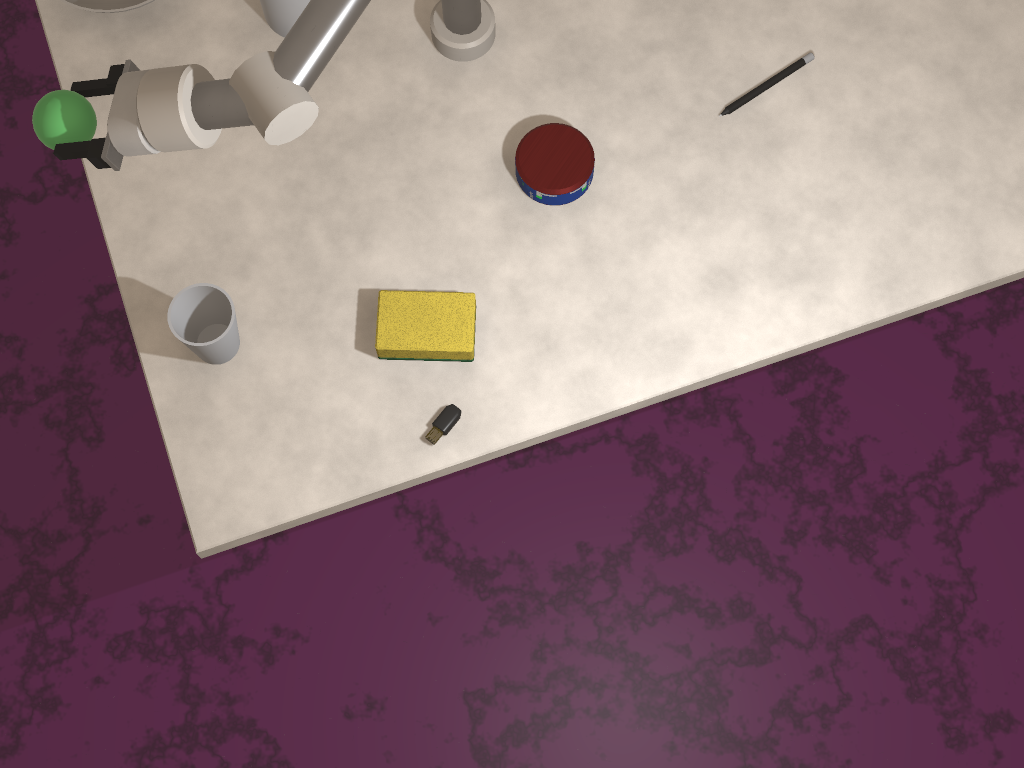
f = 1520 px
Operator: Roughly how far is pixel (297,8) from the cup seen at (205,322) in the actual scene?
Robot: Approximately 0.36 m.
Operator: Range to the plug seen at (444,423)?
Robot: Approximately 1.55 m.
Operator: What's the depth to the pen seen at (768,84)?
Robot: Approximately 1.68 m.
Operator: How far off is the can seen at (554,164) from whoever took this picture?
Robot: Approximately 1.62 m.
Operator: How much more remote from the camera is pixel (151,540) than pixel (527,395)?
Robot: Approximately 0.75 m.
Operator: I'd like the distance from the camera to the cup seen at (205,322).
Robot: Approximately 1.59 m.
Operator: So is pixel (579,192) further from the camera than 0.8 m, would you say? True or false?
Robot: True.
